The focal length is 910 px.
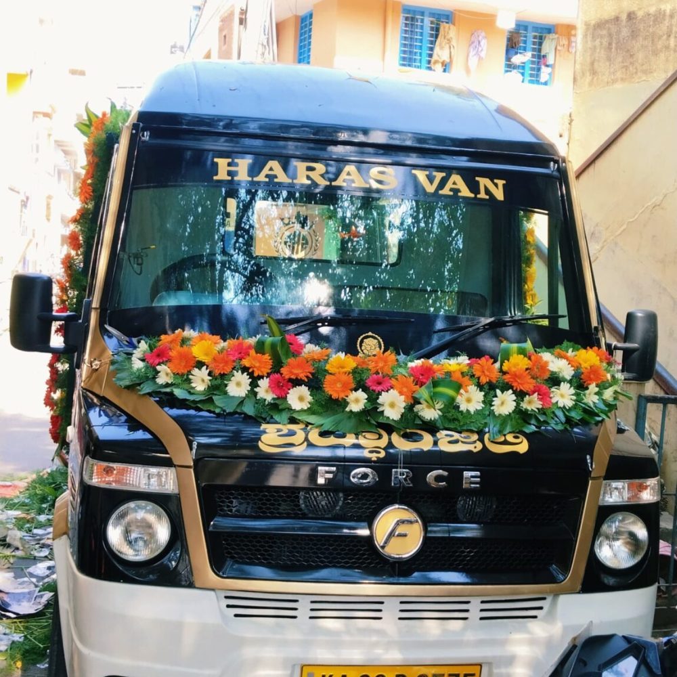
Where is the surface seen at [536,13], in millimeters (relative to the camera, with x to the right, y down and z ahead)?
(5041, -8281, 23219)

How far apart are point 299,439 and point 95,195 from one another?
382 centimetres

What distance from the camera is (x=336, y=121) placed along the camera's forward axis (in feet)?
13.9

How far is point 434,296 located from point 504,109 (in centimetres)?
131

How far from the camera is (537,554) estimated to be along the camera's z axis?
333 centimetres

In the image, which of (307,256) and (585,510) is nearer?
(585,510)

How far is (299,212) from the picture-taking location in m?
4.07

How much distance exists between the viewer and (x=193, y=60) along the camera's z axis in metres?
4.92

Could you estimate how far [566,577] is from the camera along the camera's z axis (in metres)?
3.26

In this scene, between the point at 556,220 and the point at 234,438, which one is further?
the point at 556,220

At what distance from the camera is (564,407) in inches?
139

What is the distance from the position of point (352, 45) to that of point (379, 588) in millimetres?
20818

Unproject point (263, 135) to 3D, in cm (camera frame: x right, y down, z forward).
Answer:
(-34, -92, 412)

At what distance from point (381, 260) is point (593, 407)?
1.16m

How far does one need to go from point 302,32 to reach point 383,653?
22.7 meters

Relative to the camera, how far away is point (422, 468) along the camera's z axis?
124 inches

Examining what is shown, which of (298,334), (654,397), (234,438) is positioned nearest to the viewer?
(234,438)

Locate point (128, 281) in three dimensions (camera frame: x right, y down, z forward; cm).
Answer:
(-89, -24, 386)

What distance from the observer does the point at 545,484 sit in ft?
10.7

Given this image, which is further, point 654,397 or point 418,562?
point 654,397

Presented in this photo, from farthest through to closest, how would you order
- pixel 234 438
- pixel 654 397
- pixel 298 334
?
pixel 654 397, pixel 298 334, pixel 234 438

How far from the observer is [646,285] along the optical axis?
28.9 feet

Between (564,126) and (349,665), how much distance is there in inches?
634
